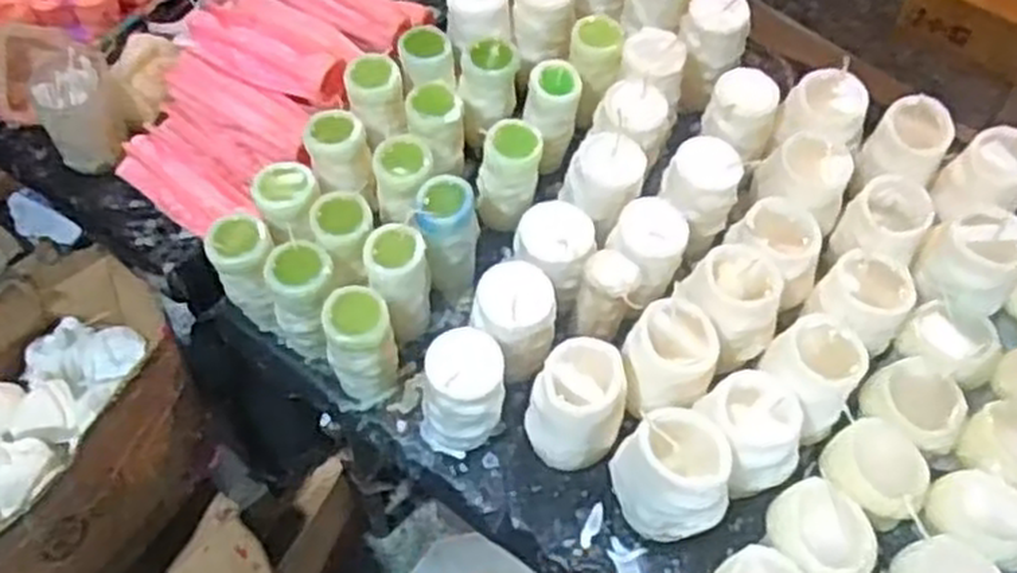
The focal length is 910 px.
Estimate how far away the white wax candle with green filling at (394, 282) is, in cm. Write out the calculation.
Edge pixels: (390, 223), (410, 341)
Physical size ≈ 10.0 cm
Apparent size = √((410 − 390)² + (341 − 223)²) = 120 px
Depth = focal length × physical size ÷ apparent size = 910 × 10.0 ÷ 120 = 75.8 cm
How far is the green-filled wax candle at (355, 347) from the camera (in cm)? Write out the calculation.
Edge pixels: (345, 286), (375, 405)
Physical size ≈ 9.9 cm
Apparent size = √((375 − 345)² + (405 − 286)²) = 123 px
Depth = focal length × physical size ÷ apparent size = 910 × 9.9 ÷ 123 = 73.2 cm
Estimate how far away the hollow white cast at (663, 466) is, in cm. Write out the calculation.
Edge pixels: (669, 407), (669, 542)
Physical size ≈ 10.0 cm
Apparent size = 542 − 407 = 135 px
Depth = focal length × physical size ÷ apparent size = 910 × 10.0 ÷ 135 = 67.4 cm
